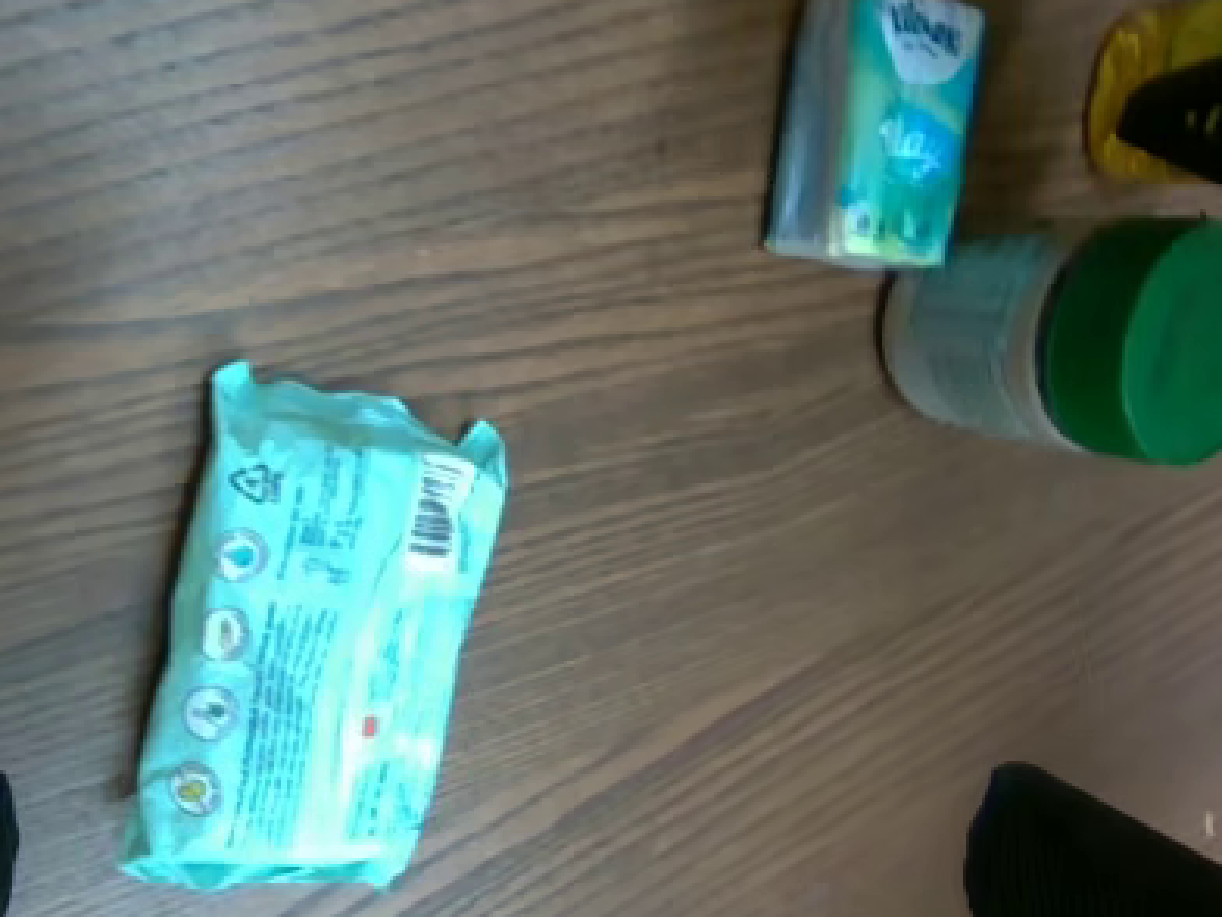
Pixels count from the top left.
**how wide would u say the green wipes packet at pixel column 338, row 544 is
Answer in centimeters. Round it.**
7 cm

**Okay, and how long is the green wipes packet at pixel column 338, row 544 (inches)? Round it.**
5 in

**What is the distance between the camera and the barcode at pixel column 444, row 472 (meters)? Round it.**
0.26 m

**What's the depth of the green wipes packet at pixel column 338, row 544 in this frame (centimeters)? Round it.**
24 cm

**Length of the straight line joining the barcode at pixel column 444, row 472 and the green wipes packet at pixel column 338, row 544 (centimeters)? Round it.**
3 cm

